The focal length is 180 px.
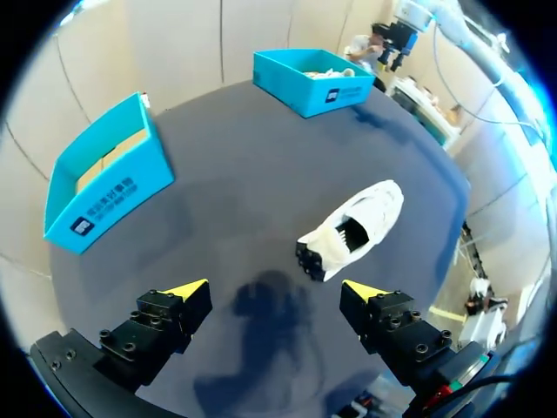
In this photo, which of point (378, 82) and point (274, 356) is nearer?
point (274, 356)

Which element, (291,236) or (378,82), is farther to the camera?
(378,82)

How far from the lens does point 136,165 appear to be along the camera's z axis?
0.880 feet

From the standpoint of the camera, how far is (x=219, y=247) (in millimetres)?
331

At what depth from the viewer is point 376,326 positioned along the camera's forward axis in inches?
2.39

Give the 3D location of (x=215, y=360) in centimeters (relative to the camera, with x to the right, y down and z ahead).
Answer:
(-11.1, 26.7, 24.0)

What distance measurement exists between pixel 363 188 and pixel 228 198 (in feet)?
1.058

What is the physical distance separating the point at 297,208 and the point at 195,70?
185.5 cm

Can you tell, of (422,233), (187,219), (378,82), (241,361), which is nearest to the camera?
(241,361)

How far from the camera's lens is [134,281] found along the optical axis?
10.87 inches

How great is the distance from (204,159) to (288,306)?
37.3 cm

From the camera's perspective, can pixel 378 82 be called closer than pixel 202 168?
No

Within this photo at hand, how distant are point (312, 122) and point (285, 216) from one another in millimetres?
328

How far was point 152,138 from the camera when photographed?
264mm

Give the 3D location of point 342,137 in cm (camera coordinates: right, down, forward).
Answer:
(19.7, -22.8, 49.4)

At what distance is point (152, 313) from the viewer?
6.1cm

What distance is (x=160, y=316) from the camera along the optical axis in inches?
2.37

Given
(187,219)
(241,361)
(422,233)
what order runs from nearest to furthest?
(241,361) → (187,219) → (422,233)

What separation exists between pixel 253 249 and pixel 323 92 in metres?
0.468

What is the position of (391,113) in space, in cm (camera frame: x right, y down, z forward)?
(52.2, -45.5, 62.9)

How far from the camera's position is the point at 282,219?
367 millimetres

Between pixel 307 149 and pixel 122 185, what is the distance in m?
0.445

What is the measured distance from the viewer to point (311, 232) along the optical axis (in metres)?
0.362
